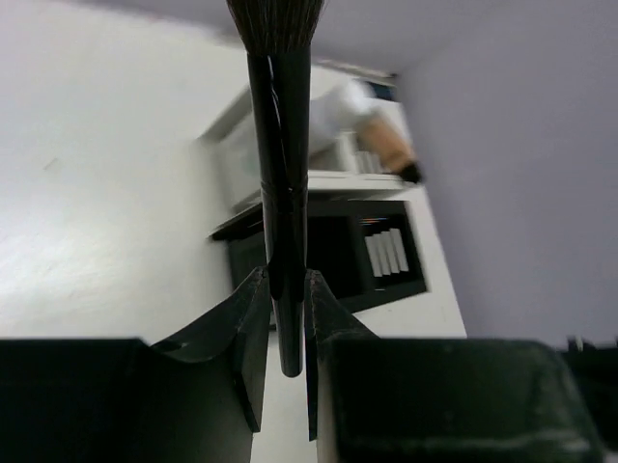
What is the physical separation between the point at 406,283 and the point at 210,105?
0.313m

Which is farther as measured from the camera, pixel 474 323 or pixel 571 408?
pixel 474 323

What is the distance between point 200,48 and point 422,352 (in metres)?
0.528

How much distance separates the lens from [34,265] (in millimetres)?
312

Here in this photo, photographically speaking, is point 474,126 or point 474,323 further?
point 474,323

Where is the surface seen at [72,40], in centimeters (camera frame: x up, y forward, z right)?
(19.8, 38.1, -23.3)

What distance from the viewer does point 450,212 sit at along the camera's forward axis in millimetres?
727

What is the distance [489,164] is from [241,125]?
48.7 centimetres

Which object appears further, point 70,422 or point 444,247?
point 444,247

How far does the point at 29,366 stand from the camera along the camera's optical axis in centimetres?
3.2

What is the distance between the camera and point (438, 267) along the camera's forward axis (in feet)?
2.257

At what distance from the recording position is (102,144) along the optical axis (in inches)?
14.66

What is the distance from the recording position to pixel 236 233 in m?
0.379

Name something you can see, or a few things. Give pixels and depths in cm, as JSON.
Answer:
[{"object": "brush", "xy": [280, 174], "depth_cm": 10.0}]

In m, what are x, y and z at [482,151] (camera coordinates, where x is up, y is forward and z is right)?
(0.147, 0.667, 0.320)

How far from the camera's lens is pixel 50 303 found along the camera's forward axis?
312 millimetres

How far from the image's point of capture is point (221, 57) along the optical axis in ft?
1.626

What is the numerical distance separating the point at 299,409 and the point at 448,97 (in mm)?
593
